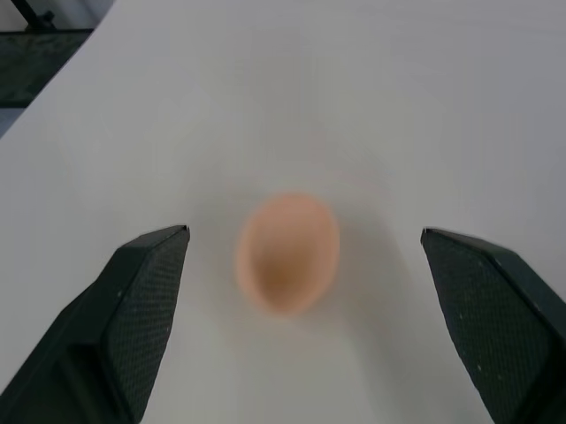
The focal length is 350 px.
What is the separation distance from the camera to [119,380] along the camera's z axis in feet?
0.198

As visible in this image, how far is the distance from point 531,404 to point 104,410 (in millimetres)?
75

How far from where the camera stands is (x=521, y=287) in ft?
0.206

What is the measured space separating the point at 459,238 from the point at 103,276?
80 mm

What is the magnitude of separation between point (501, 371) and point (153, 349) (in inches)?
2.78

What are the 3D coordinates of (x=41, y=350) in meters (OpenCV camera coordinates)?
(-0.039, 0.022, 0.056)

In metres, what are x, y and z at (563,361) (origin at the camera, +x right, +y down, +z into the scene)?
(0.045, 0.024, 0.055)

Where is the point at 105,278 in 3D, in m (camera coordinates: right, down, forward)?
(-0.033, 0.012, 0.065)

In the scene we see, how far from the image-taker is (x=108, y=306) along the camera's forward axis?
2.34 inches

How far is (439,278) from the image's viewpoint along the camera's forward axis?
9.2 cm

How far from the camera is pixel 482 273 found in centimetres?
7.2

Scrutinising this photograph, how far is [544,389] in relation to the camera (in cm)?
5.8

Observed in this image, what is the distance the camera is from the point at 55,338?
0.057 m

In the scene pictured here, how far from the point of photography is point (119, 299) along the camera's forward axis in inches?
2.39

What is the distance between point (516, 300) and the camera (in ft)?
0.205
